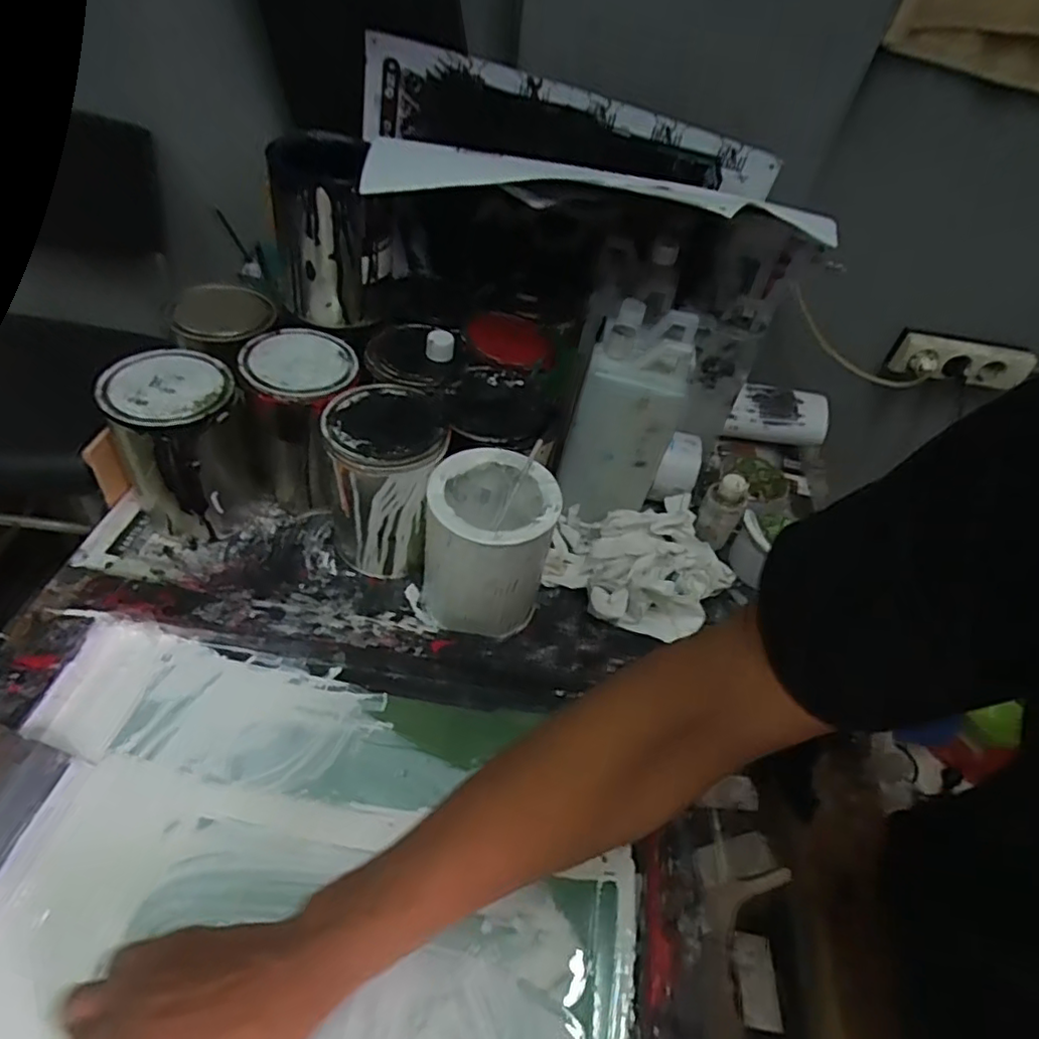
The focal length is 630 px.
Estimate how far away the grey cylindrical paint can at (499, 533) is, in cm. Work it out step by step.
Edges: (490, 447), (490, 639)
Actual size ~ 17.1 cm
Size in the image = 639 - 447 = 192 px
Depth = focal length * actual size / size in the image = 630 * 17.1 / 192 = 56.1 cm
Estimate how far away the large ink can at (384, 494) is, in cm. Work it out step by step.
Edges: (384, 384), (384, 580)
Actual size ~ 18.4 cm
Size in the image = 580 - 384 = 196 px
Depth = focal length * actual size / size in the image = 630 * 18.4 / 196 = 59.1 cm
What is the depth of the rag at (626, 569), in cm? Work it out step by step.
Edges: (541, 576), (735, 576)
Actual size ~ 19.6 cm
Size in the image = 735 - 541 = 194 px
Depth = focal length * actual size / size in the image = 630 * 19.6 / 194 = 63.6 cm
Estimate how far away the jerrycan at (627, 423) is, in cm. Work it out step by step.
Edges: (647, 310), (584, 521)
Actual size ~ 22.5 cm
Size in the image = sqrt((647 - 584)**2 + (521 - 310)**2) = 220 px
Depth = focal length * actual size / size in the image = 630 * 22.5 / 220 = 64.4 cm
